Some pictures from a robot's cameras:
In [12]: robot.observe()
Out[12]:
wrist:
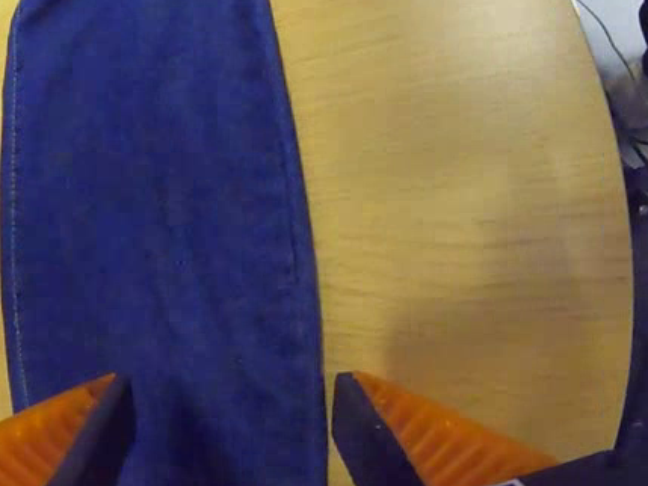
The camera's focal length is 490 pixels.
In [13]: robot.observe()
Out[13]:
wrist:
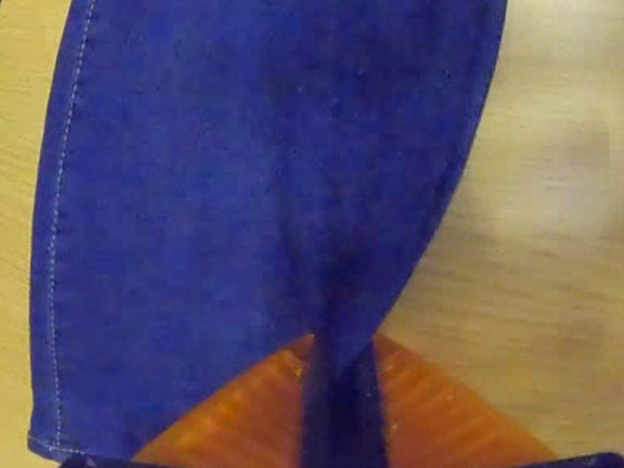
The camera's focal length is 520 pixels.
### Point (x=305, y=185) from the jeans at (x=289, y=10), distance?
Somewhere around 0.065 m.

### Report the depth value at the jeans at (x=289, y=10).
About 0.152 m from the camera.

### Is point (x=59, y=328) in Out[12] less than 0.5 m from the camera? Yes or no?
Yes

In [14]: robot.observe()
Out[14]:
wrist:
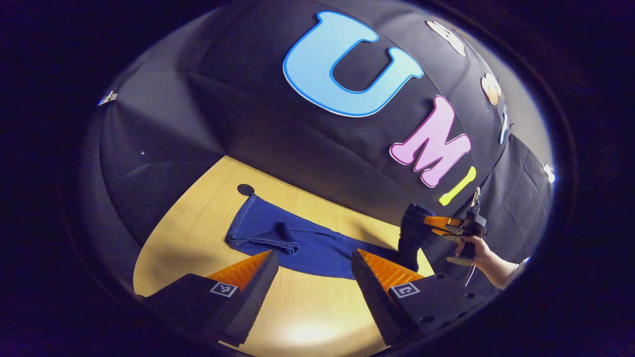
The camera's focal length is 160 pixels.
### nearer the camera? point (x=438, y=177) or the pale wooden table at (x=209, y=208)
The pale wooden table at (x=209, y=208), by the look of it.

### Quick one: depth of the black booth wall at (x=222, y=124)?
Estimated at 0.377 m.

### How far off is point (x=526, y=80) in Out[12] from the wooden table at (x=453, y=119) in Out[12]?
That's roughly 0.028 m.

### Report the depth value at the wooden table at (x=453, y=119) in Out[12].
Its depth is about 0.144 m.

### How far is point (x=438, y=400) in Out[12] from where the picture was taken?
That's 0.146 m.

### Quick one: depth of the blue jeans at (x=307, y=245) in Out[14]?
I'd say 0.410 m.

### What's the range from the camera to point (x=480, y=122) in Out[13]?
Close to 0.136 m.

